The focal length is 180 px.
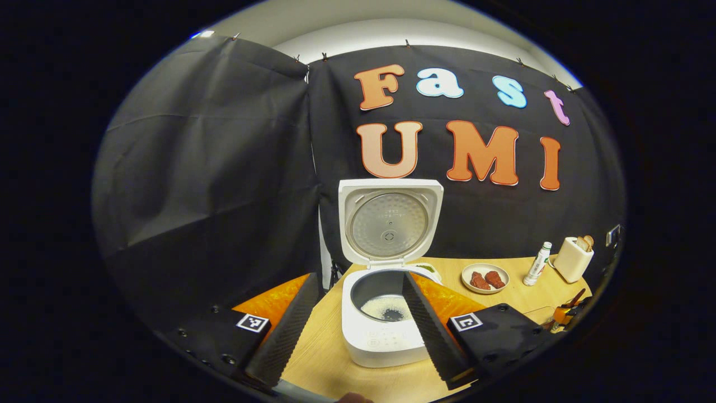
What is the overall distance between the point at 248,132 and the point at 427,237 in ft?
2.530

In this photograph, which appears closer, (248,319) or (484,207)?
(248,319)

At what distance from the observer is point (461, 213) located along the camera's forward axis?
71.0 centimetres

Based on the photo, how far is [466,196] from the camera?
0.686 metres

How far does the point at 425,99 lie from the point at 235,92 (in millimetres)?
858

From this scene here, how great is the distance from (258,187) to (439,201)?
25.96 inches

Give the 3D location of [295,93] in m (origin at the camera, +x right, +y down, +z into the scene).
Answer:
(-0.360, -0.735, 0.824)

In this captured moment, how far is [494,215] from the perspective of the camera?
633 millimetres

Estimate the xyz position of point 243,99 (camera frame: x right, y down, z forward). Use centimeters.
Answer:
(-48.3, -50.3, 52.0)

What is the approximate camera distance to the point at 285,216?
0.815 metres

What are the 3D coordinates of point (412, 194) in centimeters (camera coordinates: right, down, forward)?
(12.2, -2.3, 37.8)

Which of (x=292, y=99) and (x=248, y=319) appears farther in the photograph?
(x=292, y=99)

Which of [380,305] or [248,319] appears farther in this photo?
[380,305]

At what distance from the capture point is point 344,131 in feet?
3.046

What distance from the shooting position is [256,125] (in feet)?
2.004

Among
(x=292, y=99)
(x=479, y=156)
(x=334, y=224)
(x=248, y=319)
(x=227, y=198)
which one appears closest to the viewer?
(x=248, y=319)

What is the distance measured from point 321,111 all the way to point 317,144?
23.4 cm

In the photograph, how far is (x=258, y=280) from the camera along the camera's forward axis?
646 mm

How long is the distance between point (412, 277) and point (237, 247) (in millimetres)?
678

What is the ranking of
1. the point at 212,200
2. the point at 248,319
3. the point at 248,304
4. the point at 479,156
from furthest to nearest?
the point at 479,156 > the point at 212,200 > the point at 248,304 > the point at 248,319

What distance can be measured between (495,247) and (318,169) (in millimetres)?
1081

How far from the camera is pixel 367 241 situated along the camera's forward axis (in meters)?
0.442

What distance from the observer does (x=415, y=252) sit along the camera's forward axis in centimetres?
45.5
